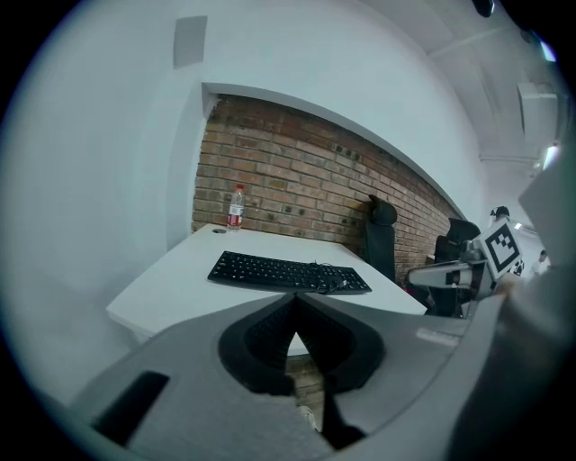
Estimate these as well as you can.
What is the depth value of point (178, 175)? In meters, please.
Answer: Roughly 0.459 meters.
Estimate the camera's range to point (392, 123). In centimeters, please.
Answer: Roughly 57.2 centimeters.
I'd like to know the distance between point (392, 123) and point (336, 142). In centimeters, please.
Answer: Roughly 38.3 centimeters.
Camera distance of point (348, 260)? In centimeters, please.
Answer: Roughly 59.7 centimeters.
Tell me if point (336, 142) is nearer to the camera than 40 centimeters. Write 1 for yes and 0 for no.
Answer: 0
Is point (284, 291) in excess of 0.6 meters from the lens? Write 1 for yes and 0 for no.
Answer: 0
